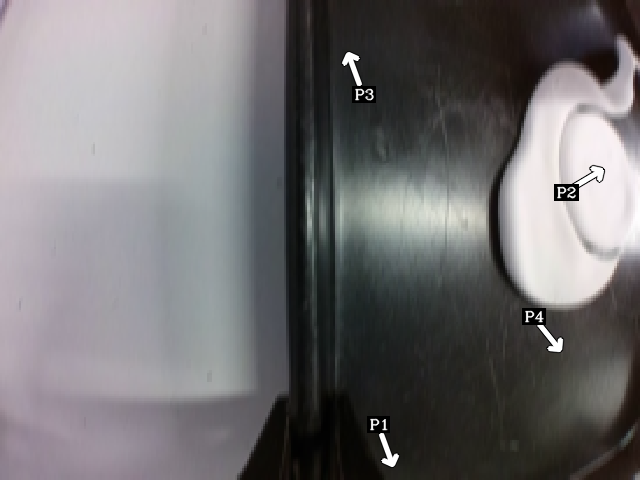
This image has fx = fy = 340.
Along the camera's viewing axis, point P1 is 10 centimetres out.
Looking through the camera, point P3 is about 10 centimetres away.
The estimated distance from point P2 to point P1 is 15 centimetres.
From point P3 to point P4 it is 14 centimetres.
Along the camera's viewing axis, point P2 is 11 centimetres out.
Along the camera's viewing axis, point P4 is 11 centimetres out.
